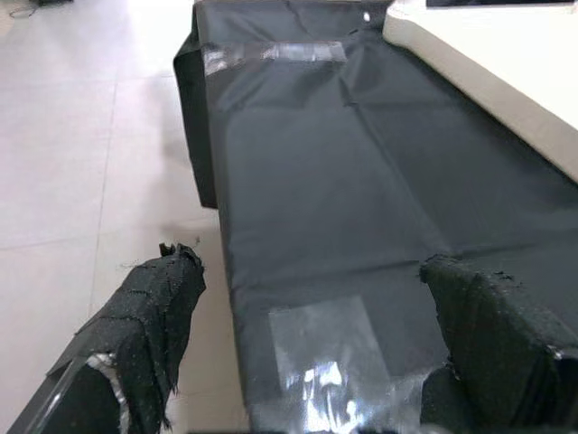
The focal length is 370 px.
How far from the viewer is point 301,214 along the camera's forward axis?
27.2 cm

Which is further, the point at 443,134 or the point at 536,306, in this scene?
the point at 443,134

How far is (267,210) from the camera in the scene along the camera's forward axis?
273 mm

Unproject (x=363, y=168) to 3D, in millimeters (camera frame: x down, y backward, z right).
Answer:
(-42, -317, 61)

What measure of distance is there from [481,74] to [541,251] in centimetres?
23.8

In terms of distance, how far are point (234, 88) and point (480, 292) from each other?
37.2 centimetres

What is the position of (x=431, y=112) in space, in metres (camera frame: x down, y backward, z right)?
(-0.114, -0.398, 0.151)

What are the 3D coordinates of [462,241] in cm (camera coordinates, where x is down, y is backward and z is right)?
(1.8, -26.4, 12.3)

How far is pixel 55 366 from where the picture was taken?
0.060 metres

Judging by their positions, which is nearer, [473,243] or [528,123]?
[473,243]

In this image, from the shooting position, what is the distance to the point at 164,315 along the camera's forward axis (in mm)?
79

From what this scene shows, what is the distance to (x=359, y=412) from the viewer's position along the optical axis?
17.9cm

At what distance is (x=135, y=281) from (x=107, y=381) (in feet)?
0.078

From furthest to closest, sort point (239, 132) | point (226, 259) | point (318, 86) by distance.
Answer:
point (318, 86)
point (239, 132)
point (226, 259)

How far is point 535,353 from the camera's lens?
0.063 metres

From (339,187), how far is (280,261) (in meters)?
0.090

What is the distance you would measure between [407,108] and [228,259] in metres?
0.268

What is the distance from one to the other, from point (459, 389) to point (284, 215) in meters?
0.195

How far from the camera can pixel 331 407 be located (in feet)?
0.593

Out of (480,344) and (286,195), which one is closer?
(480,344)

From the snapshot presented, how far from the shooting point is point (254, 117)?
0.360 meters

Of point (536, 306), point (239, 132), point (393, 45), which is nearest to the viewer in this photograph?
point (536, 306)

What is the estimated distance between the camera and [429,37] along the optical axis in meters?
0.478
